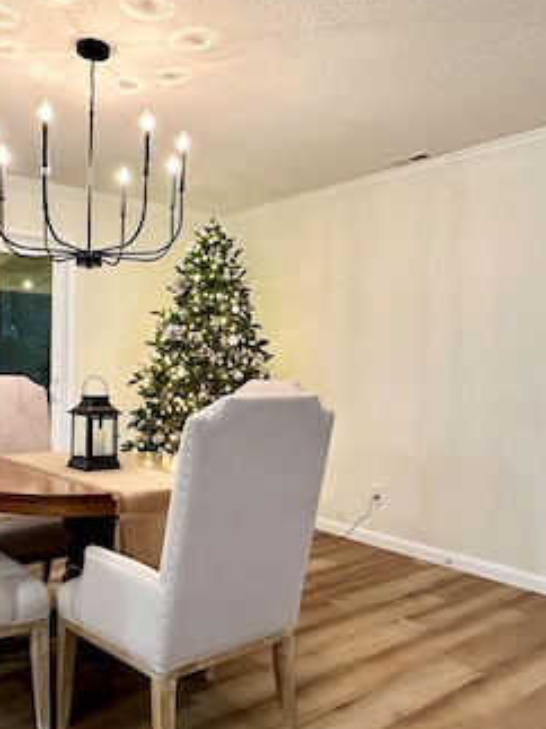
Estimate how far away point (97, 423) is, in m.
2.549
